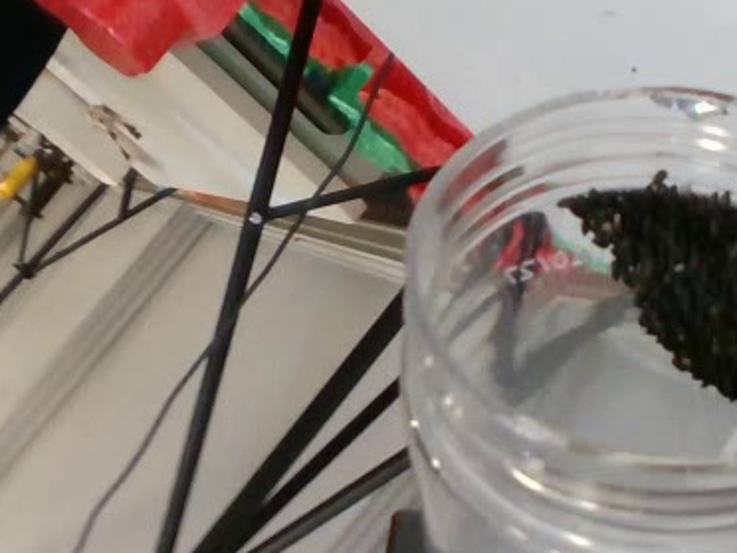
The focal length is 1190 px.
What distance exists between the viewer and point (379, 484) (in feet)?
2.949

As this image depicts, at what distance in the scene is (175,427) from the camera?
213.6cm

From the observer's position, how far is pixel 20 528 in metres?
2.437

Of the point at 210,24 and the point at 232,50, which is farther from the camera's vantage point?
the point at 232,50

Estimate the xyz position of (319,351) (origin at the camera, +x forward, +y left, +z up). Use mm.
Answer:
(1832, 75, -116)

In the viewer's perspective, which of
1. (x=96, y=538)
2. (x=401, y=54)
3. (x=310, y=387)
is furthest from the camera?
(x=96, y=538)

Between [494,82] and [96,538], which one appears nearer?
[494,82]

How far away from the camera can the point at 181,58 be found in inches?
51.04

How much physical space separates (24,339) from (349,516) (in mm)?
2186

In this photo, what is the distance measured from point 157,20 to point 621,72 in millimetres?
367

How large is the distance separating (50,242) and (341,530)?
94.82 inches

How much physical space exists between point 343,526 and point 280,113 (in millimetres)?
465

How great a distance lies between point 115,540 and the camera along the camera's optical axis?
6.644 feet

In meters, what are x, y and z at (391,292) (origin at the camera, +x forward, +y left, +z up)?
(1.765, -0.034, -0.023)

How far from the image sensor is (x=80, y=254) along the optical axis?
3323 millimetres

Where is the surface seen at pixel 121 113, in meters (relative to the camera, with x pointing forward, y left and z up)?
(2.010, 0.406, 0.266)

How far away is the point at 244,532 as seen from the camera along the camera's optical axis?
0.969 meters

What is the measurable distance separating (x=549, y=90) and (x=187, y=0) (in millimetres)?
276

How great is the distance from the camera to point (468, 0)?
0.654 meters

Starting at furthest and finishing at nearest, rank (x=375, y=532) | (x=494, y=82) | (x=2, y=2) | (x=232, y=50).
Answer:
(x=232, y=50)
(x=375, y=532)
(x=2, y=2)
(x=494, y=82)

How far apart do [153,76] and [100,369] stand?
135.8cm

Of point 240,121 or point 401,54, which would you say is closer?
point 401,54

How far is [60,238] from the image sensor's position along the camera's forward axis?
135.05 inches
